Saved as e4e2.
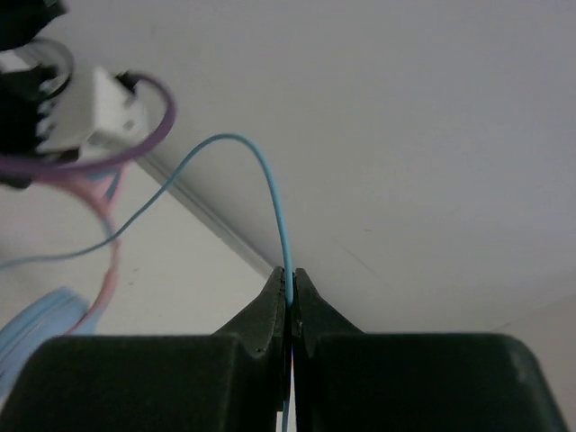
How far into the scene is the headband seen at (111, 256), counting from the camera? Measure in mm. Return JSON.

{"estimate_mm": 573}

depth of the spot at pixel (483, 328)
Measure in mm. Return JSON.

{"estimate_mm": 726}

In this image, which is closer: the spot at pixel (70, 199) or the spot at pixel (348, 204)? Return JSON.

{"estimate": "spot at pixel (70, 199)"}

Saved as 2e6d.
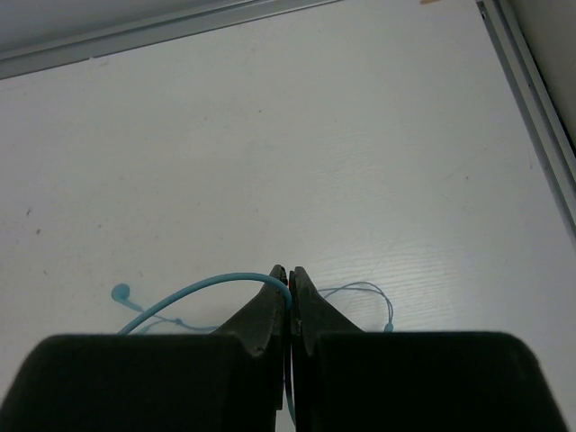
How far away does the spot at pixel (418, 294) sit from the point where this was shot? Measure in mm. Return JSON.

{"estimate_mm": 331}

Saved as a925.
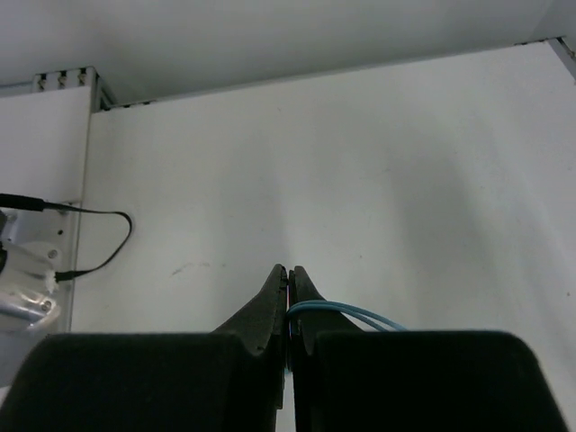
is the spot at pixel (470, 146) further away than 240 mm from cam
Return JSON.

{"estimate": true}

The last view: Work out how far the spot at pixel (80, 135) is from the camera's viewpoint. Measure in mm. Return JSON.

{"estimate_mm": 467}

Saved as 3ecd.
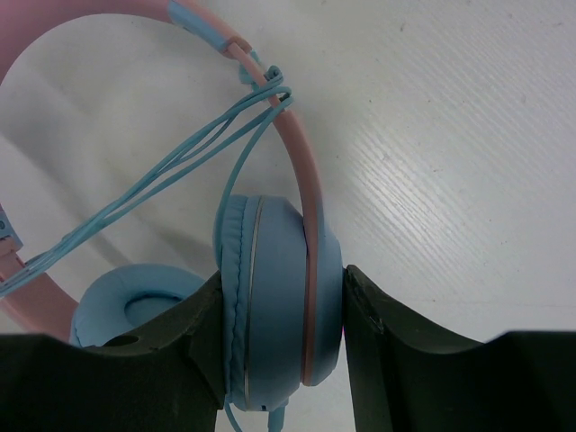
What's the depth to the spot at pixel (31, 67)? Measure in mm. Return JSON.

{"estimate_mm": 251}

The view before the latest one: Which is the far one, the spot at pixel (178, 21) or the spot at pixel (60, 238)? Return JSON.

{"estimate": "spot at pixel (178, 21)"}

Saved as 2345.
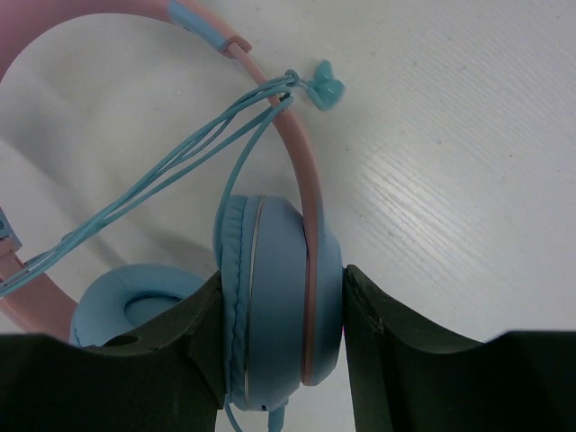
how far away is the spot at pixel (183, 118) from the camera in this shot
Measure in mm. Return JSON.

{"estimate_mm": 246}

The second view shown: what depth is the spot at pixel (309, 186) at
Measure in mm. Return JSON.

{"estimate_mm": 367}

